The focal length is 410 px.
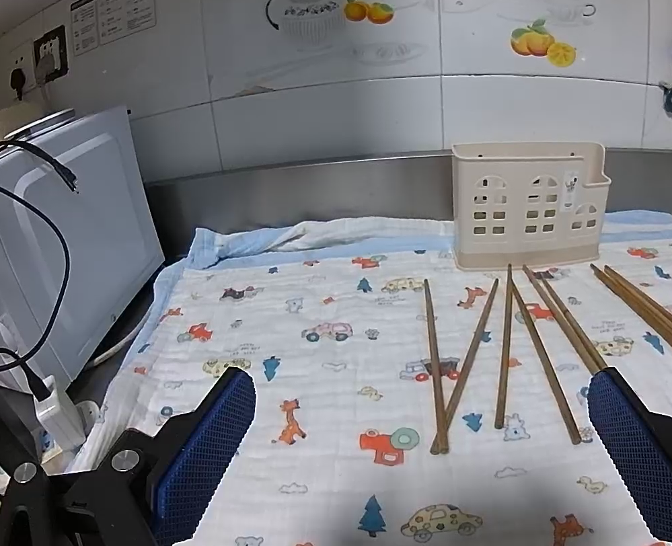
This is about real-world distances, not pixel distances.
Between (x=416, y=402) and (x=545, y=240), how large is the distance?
0.873 feet

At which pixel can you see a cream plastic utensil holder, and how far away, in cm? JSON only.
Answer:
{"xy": [531, 204], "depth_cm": 42.8}

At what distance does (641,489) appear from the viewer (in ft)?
0.207

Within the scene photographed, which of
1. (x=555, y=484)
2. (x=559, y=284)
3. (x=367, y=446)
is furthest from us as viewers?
(x=559, y=284)

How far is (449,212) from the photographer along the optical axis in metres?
0.575

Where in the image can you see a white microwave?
[33,250]

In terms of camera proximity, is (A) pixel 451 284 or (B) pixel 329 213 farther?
(B) pixel 329 213

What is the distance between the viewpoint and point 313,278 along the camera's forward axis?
0.520 metres

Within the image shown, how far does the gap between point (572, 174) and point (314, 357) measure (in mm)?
343

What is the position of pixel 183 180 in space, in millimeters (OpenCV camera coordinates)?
(-240, -137, 599)

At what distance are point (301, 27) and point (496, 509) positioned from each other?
1.890 ft

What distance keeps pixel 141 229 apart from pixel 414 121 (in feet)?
1.358

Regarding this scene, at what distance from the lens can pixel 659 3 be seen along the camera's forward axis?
1.251 feet

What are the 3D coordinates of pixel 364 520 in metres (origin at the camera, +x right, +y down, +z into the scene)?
(0.011, 0.165, 0.242)

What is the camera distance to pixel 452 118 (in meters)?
0.535

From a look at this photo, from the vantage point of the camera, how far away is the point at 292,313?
0.463m

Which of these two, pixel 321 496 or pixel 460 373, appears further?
pixel 460 373

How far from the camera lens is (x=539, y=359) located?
1.108ft

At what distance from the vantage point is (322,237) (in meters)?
0.578
